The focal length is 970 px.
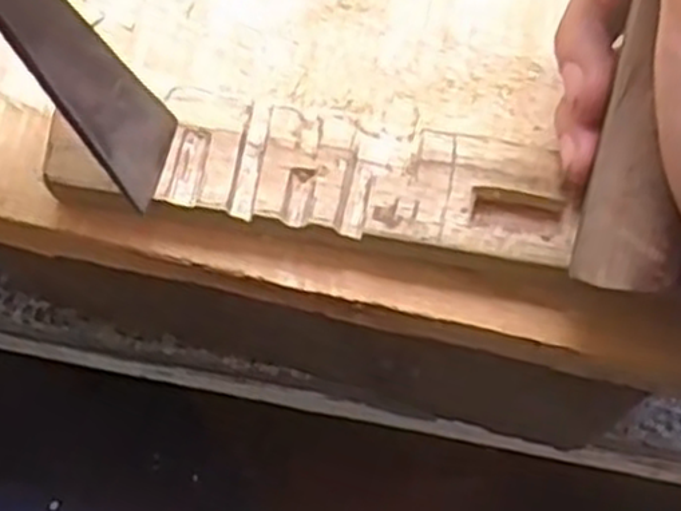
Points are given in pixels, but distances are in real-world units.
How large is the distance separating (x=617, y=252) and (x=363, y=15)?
114mm

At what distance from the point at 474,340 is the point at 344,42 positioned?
0.311 feet

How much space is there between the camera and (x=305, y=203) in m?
0.252

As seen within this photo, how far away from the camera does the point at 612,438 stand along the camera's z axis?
39.2 centimetres

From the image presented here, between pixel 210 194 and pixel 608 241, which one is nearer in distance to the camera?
pixel 608 241

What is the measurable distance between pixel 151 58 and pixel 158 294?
0.138 m

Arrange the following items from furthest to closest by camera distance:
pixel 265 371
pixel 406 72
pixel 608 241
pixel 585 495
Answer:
pixel 585 495 → pixel 265 371 → pixel 406 72 → pixel 608 241

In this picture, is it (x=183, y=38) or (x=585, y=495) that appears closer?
(x=183, y=38)

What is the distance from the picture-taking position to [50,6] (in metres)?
0.209

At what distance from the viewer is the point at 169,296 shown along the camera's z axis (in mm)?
396

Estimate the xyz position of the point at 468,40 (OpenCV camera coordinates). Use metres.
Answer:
(0.038, -0.063, 0.284)

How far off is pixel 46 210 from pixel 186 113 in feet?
0.163

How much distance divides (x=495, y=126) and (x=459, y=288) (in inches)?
1.95

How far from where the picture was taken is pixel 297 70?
0.282 m

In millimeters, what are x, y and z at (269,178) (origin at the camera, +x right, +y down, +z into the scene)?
(-18, -20, 253)

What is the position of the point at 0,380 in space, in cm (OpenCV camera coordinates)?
(-16.3, 6.0, 46.5)

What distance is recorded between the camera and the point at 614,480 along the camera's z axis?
856 mm

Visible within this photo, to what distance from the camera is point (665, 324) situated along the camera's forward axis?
0.833 feet

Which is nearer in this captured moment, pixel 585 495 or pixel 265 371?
pixel 265 371

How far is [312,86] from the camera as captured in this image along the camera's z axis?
0.920 ft

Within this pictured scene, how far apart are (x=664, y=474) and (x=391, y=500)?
1.878 ft

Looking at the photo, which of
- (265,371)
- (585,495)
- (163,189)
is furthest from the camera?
(585,495)

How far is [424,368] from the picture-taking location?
351 mm
